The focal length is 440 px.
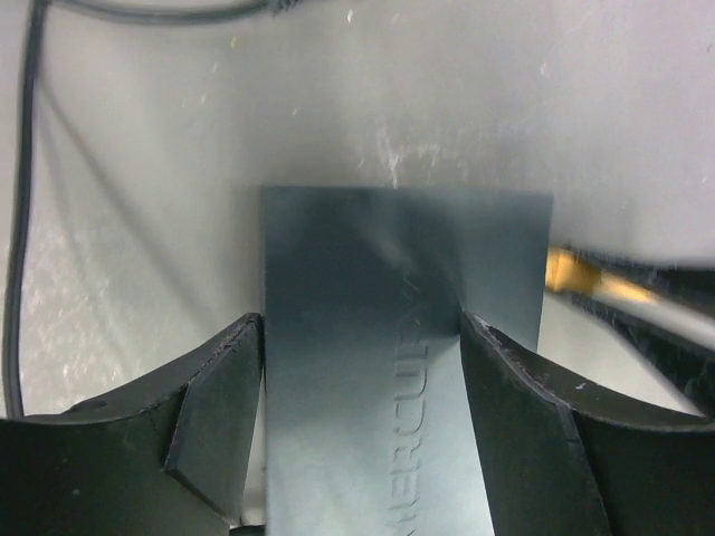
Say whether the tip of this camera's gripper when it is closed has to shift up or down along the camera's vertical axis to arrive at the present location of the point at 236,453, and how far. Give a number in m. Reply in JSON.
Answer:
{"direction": "down", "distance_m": 0.027}

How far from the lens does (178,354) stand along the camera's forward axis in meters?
0.154

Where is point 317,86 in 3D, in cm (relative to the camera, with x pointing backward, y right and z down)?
(-14.9, -1.6, -6.2)

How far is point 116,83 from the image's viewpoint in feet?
0.436

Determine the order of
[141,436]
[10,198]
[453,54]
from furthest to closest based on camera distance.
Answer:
1. [453,54]
2. [10,198]
3. [141,436]

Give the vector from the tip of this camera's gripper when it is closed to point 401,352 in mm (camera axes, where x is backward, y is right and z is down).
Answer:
(-1, 12, 10)

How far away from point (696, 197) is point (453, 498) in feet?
0.573

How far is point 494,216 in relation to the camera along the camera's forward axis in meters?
0.149

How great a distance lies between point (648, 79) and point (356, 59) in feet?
0.414

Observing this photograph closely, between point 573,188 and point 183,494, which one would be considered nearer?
point 183,494

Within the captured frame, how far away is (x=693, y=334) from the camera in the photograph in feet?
0.377

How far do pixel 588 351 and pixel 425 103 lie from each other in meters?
0.135

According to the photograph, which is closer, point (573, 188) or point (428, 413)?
point (428, 413)

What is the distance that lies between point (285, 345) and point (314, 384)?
18 mm

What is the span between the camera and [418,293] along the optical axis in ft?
0.482

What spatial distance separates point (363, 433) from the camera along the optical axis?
0.513 feet

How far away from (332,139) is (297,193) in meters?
0.034

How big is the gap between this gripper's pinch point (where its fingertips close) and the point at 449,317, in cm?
2.9

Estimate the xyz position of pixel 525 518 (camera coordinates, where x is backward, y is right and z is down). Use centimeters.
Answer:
(-8.7, 3.3, 5.1)

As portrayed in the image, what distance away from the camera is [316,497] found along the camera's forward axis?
15.8 cm

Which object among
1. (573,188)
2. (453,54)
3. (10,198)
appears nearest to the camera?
(10,198)

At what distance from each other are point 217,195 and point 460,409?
118 mm

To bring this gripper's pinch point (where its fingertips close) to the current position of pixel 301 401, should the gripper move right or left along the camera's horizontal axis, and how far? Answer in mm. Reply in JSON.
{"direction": "left", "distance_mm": 22}

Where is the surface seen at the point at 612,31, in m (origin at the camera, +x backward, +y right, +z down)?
(-0.173, 0.100, -0.095)

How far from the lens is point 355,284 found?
0.462 feet

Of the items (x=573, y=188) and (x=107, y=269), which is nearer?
(x=107, y=269)

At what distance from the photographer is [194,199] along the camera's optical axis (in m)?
0.145
